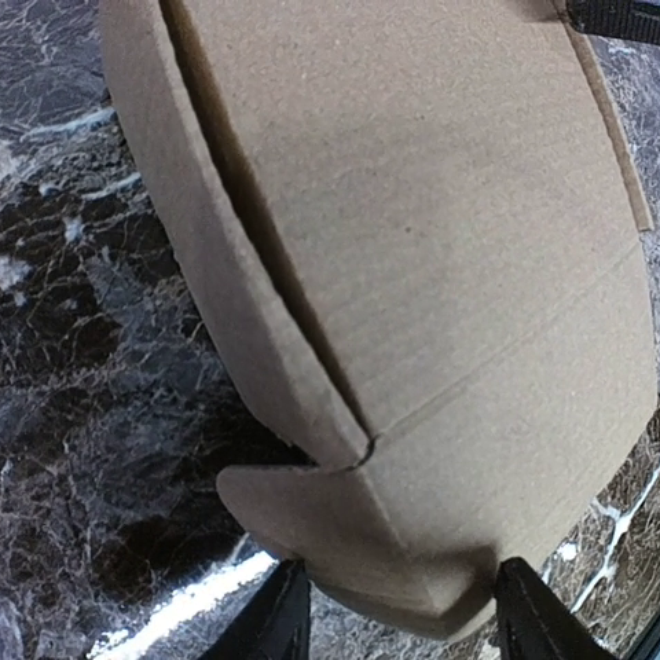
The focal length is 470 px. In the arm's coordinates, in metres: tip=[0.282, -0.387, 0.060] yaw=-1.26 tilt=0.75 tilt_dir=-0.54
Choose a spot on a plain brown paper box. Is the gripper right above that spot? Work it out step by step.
Plain brown paper box: at (398, 200)
Going straight down, the gripper lands at: (408, 582)
Error right in the picture ~ -0.013 m
Error up in the picture ~ 0.074 m
Picture right, in the arm's axes = (cos(yaw), sin(yaw)) = (cos(-1.26), sin(-1.26)) = (0.306, -0.952)
Picture up, in the arm's axes = (-sin(yaw), cos(yaw)) = (0.952, 0.306)
Move = error right * picture right + error up * picture up = -0.013 * (0.306, -0.952) + 0.074 * (0.952, 0.306) = (0.066, 0.035) m
Target = tip + move = (0.282, -0.387) + (0.066, 0.035) = (0.348, -0.352) m
Distance to move = sqrt(0.066**2 + 0.035**2) = 0.075 m
Lined up (within 0.02 m)? 0.075 >= 0.02, so no
